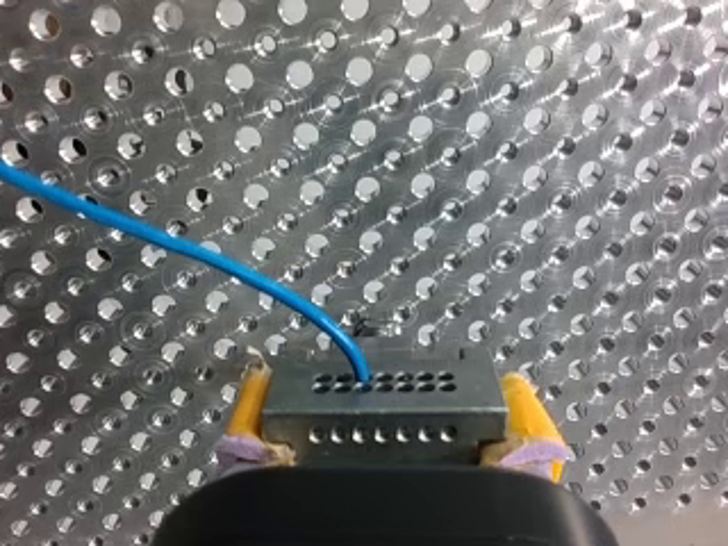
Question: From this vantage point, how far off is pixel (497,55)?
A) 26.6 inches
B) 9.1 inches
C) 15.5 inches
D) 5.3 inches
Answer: B) 9.1 inches

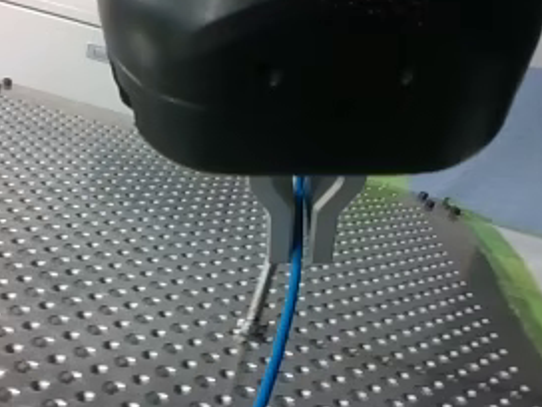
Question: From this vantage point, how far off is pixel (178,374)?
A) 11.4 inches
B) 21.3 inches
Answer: A) 11.4 inches

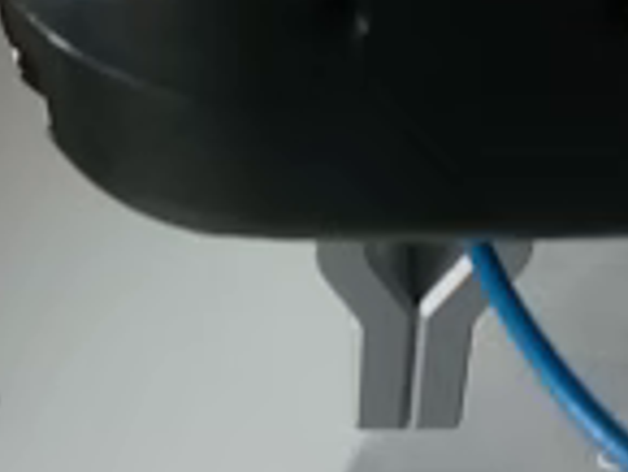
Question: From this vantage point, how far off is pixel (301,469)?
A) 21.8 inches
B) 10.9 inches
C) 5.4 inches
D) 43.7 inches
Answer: D) 43.7 inches

